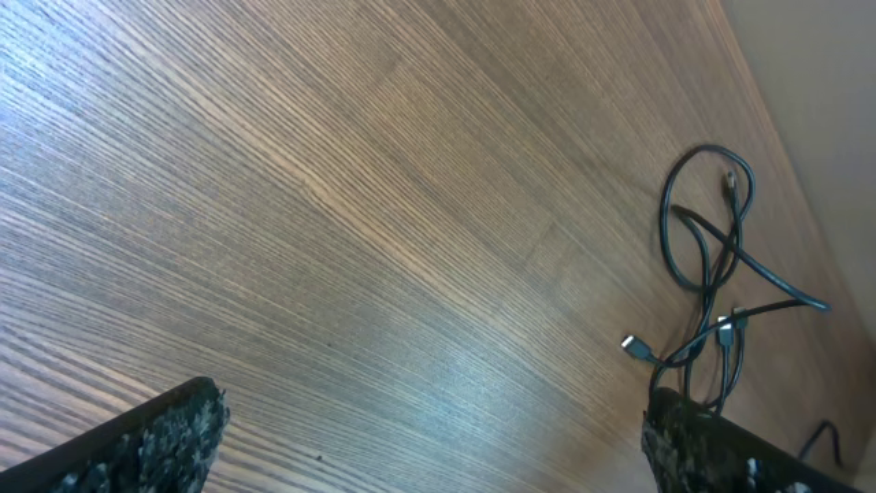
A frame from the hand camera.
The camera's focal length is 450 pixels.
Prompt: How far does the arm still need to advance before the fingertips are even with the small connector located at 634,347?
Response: 259 mm

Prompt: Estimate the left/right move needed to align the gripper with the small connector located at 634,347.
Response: 182 mm right

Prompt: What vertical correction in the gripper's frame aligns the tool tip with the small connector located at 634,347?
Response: 192 mm down

